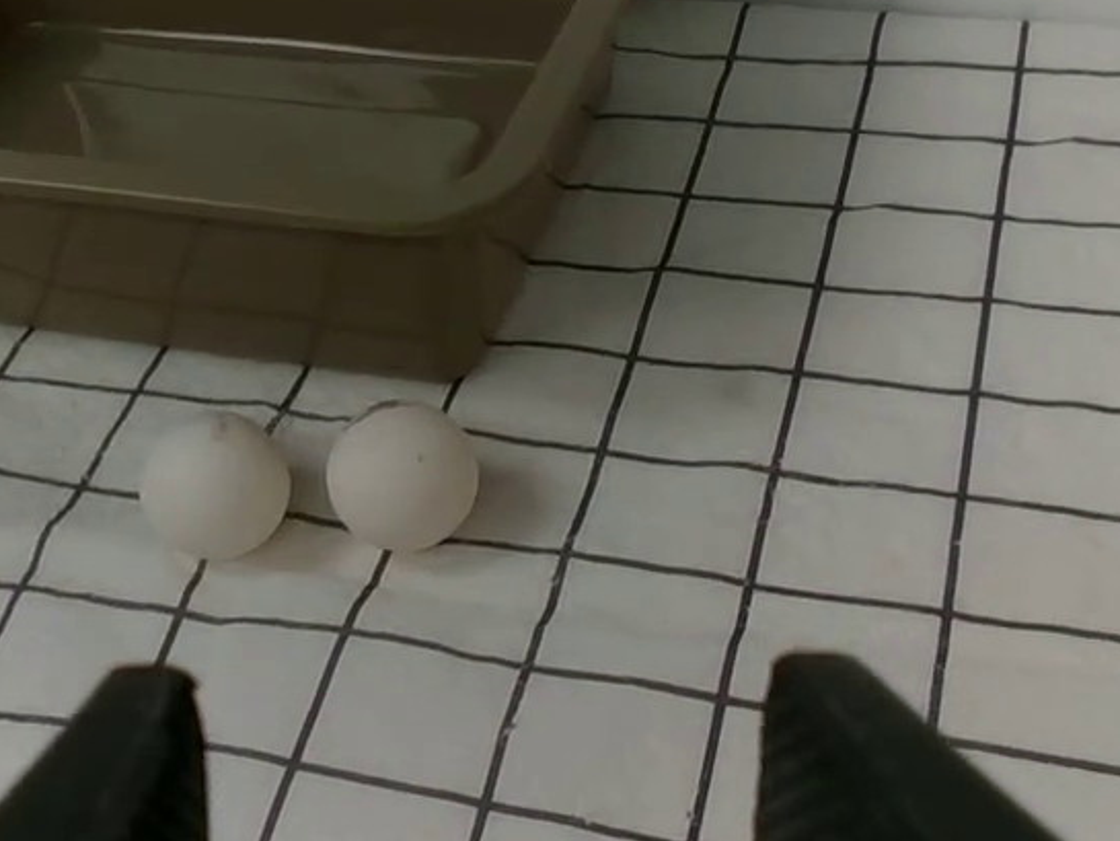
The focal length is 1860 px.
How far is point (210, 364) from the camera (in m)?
0.533
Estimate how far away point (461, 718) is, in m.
0.433
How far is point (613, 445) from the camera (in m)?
0.490
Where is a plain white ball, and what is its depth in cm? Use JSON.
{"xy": [214, 484], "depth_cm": 47.0}
